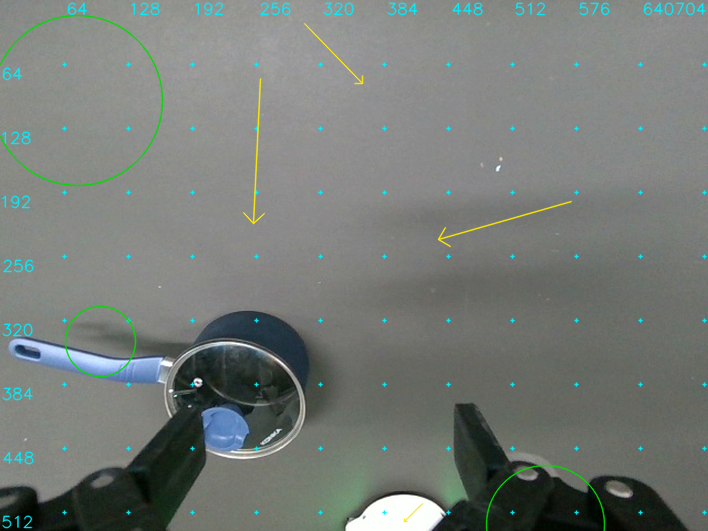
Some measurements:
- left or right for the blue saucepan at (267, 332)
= left
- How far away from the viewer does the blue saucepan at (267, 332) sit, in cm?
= 53.3
